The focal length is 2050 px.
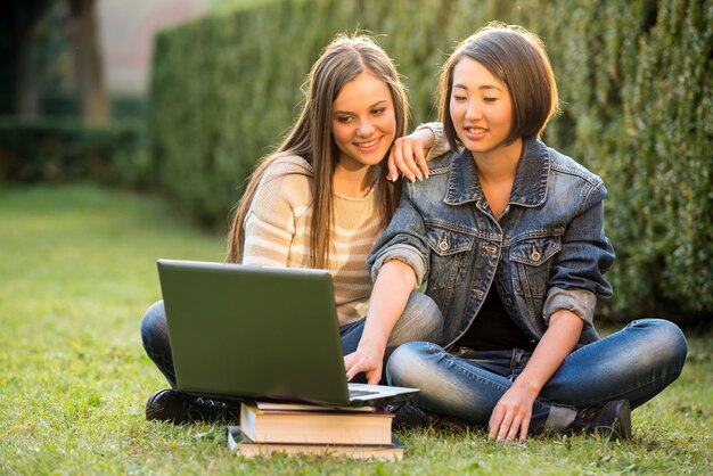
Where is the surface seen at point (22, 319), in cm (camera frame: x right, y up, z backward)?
(-220, -54, -1349)

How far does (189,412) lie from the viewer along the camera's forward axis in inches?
274

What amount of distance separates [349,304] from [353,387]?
4.51ft

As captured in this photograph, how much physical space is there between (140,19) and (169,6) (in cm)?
117

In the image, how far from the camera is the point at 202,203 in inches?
1106

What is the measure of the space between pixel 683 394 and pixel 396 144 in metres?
2.30

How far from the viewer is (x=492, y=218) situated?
7.03 meters

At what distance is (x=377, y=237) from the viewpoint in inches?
296

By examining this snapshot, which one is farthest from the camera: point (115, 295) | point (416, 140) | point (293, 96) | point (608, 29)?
point (293, 96)

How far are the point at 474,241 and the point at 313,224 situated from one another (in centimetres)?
59

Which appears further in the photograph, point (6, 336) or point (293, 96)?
point (293, 96)

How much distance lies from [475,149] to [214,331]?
4.83 feet

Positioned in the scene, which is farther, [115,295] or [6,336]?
[115,295]

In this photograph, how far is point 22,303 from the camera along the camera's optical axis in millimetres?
15055

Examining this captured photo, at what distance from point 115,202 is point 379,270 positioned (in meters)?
29.1

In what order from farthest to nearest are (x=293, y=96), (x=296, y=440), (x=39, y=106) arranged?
(x=39, y=106) > (x=293, y=96) > (x=296, y=440)

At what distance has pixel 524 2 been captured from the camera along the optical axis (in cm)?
1311

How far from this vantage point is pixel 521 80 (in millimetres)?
6766

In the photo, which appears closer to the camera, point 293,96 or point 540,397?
point 540,397

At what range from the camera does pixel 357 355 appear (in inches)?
254

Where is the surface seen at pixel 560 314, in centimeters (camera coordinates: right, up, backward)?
(66, -25, -666)

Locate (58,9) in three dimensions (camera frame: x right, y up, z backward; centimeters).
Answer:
(-833, 639, -5734)

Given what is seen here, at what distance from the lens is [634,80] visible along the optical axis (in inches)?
433
